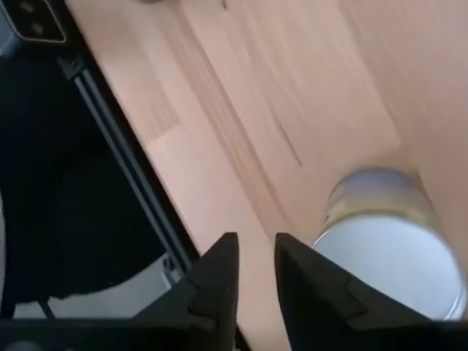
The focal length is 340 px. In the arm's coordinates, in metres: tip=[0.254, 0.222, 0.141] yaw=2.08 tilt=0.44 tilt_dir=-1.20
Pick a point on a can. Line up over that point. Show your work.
Can: pixel (395, 246)
Where the gripper would land: (331, 158)
Gap right in the image ~ 0.042 m
Gap up in the image ~ -0.014 m
Image right, in the arm's axes = (cos(yaw), sin(yaw)) = (cos(2.08), sin(2.08)) = (-0.487, 0.873)
Image up, in the arm's axes = (-sin(yaw), cos(yaw)) = (-0.873, -0.487)
Move = gap right * image right + gap up * image up = 0.042 * (-0.487, 0.873) + (-0.014) * (-0.873, -0.487) = (-0.008, 0.043) m
Goal = tip + move = (0.254, 0.222) + (-0.008, 0.043) = (0.246, 0.265) m
Length of the move = sqrt((-0.008)**2 + 0.043**2) = 0.044 m
Lined up to begin with (within 0.02 m)? 0.044 >= 0.02, so no
